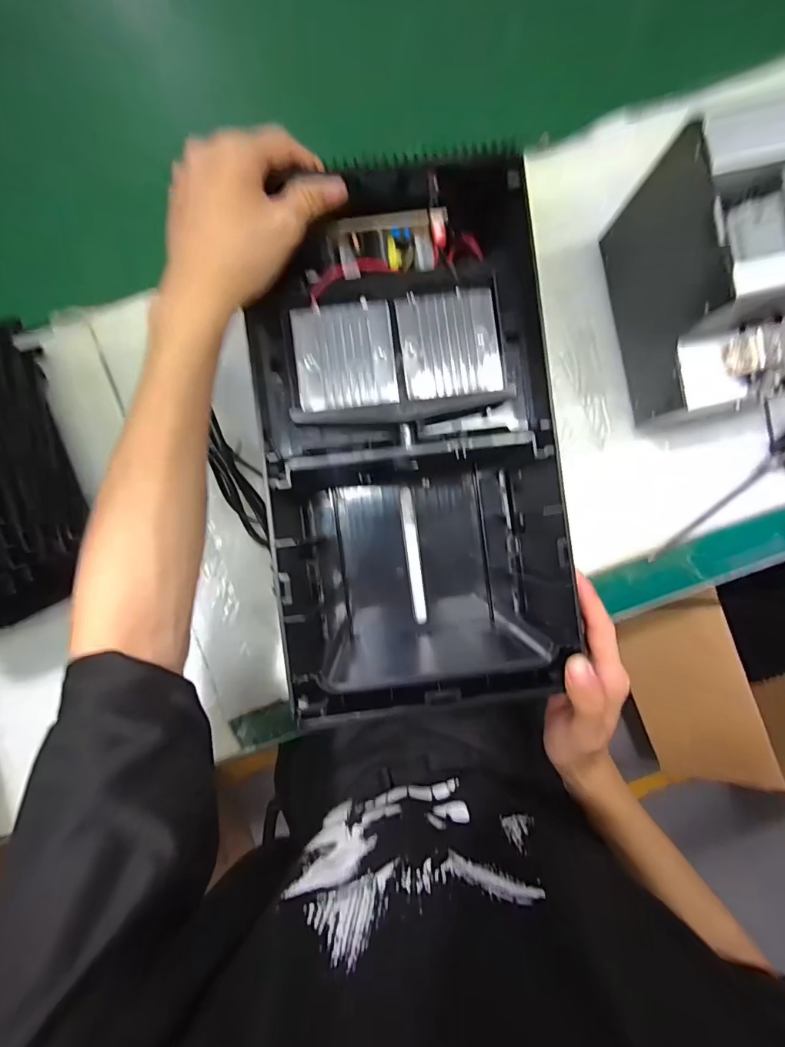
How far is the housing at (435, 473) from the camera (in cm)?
36.0
